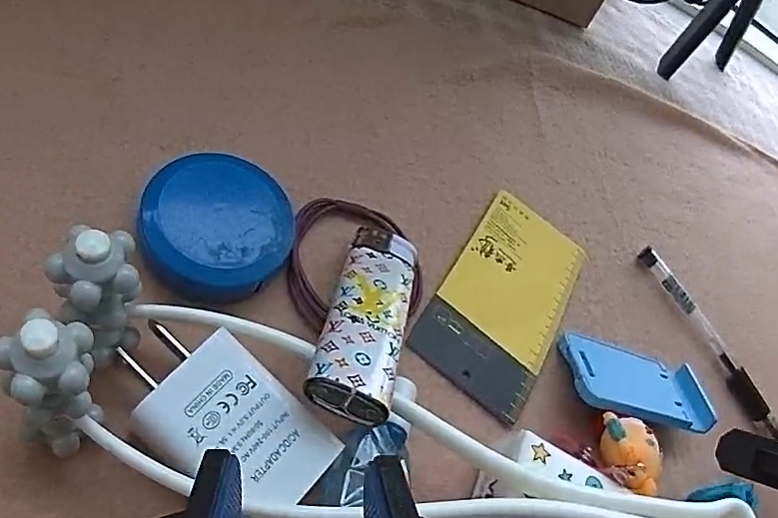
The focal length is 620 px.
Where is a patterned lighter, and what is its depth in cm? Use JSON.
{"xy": [351, 376], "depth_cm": 15.0}
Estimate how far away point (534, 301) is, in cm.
22.9
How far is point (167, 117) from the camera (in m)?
0.212
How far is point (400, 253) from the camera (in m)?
0.203
